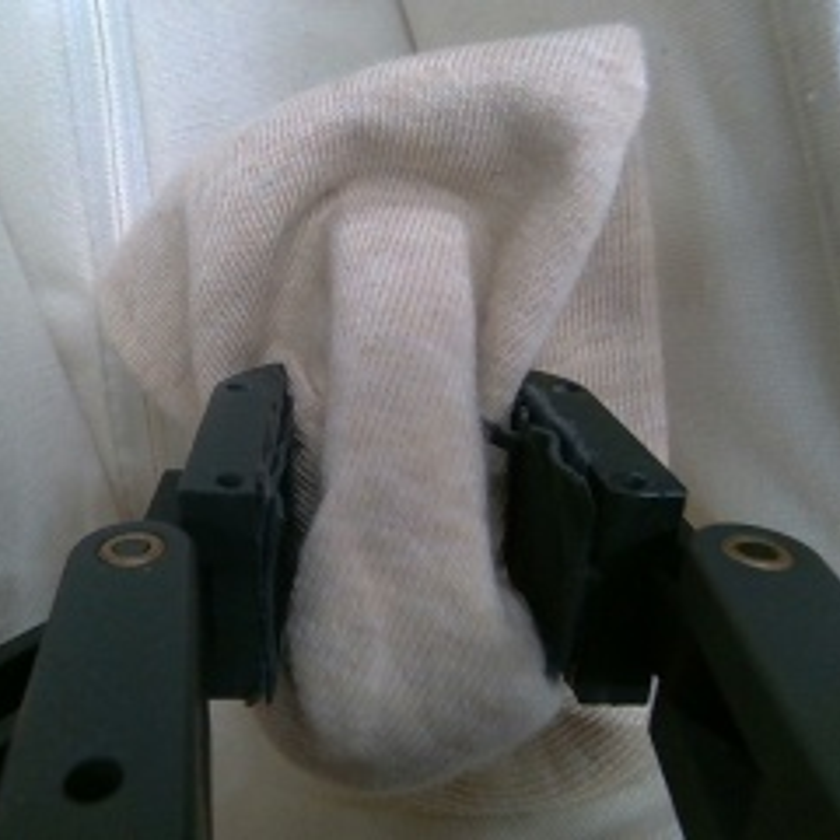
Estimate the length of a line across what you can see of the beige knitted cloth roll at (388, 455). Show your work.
True size: about 8.7 cm
Edges: (365, 71), (409, 787)
Size in pixels = sqrt((409 - 365)^2 + (787 - 71)^2) = 717 px
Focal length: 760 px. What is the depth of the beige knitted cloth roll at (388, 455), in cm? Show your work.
Depth = focal length * true size / size in pixels = 760 * 8.7 / 717 = 9.2 cm
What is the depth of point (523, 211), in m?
0.098
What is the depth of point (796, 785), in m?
0.051
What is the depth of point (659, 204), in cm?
9.5
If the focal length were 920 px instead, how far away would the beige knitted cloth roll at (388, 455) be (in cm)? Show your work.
Depth = focal length * true size / size in pixels = 920 * 8.7 / 717 = 11.2 cm
